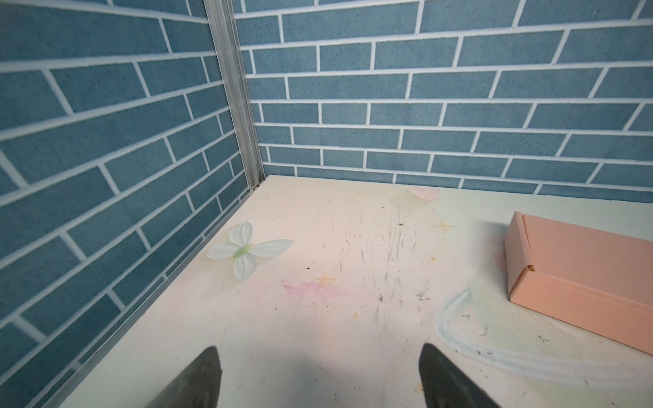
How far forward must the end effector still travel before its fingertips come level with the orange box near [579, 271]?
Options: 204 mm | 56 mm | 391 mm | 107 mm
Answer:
107 mm
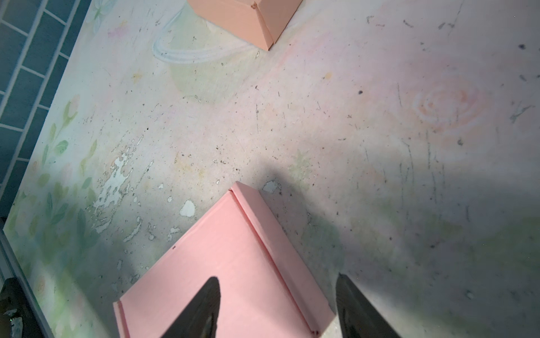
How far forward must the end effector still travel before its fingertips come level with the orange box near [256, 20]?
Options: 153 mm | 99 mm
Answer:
153 mm
